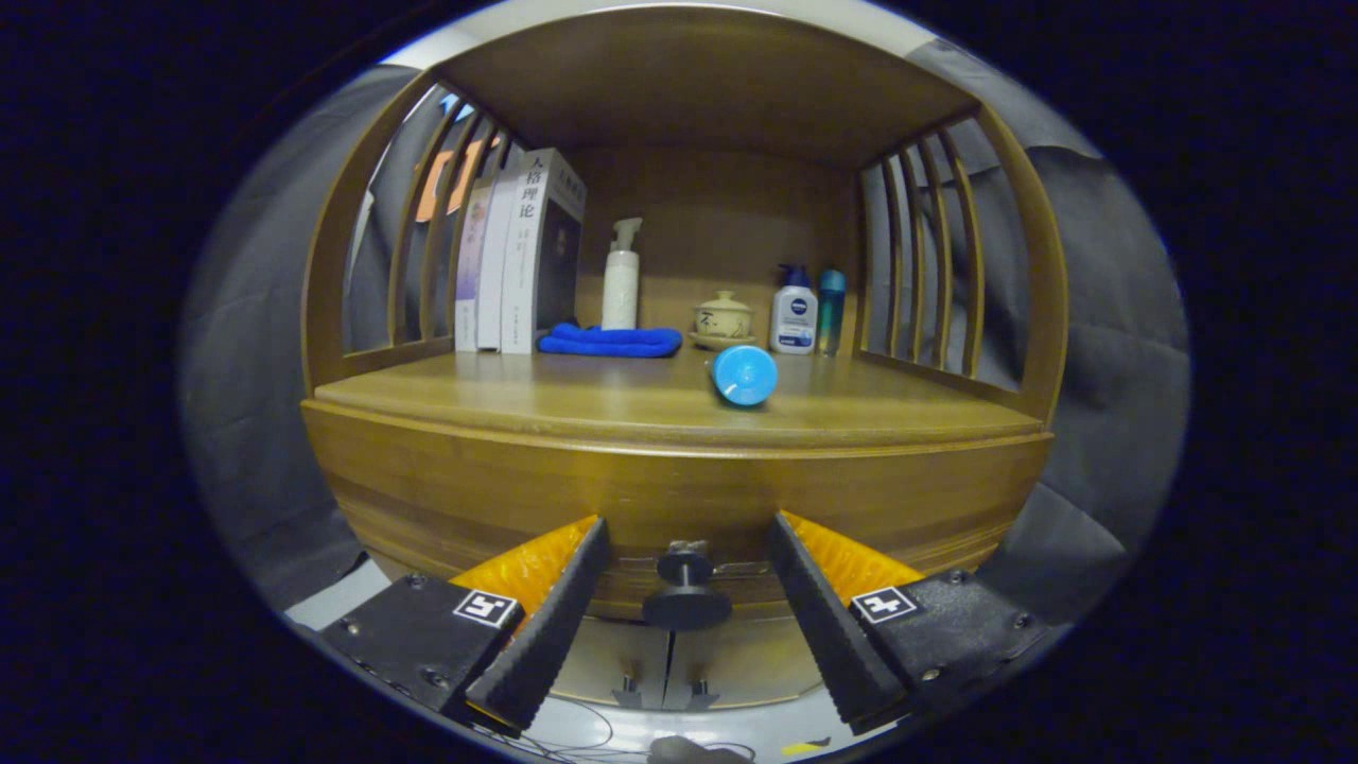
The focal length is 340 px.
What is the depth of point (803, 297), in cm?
42.5
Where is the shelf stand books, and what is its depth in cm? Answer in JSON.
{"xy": [524, 254], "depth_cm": 28.6}
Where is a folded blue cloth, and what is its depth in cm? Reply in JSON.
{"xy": [610, 340], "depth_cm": 34.1}
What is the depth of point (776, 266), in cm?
45.7
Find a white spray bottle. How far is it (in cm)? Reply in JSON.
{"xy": [622, 276], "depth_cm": 39.7}
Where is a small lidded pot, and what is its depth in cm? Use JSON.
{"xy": [725, 317], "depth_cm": 39.8}
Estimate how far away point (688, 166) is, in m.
0.412
